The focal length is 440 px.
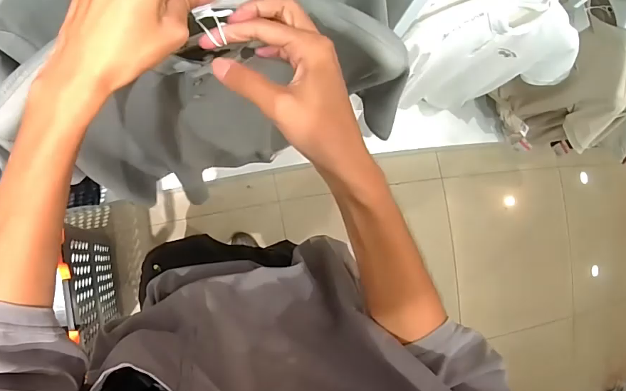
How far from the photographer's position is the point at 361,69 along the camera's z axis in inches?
18.08

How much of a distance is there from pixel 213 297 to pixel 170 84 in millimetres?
221

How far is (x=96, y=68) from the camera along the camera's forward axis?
230 mm

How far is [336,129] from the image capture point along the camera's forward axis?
274 mm

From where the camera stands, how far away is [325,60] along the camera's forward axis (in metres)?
0.278

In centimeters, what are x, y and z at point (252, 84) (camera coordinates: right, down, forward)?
(-3.4, -7.0, 27.0)

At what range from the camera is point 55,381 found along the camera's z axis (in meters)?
0.266

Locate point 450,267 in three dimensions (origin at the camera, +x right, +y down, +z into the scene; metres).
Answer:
(0.513, 0.233, 1.549)

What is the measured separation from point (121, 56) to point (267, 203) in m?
1.229

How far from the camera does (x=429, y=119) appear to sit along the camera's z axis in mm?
1491

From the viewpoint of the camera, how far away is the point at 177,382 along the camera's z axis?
300 mm

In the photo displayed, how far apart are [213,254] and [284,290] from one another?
224 millimetres

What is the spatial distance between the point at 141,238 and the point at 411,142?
38.15 inches

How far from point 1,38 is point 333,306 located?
46.1 cm

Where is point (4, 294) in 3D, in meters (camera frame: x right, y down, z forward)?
(-0.198, 0.058, 0.227)

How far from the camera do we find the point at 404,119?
149.2 cm

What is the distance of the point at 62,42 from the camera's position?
0.234 meters
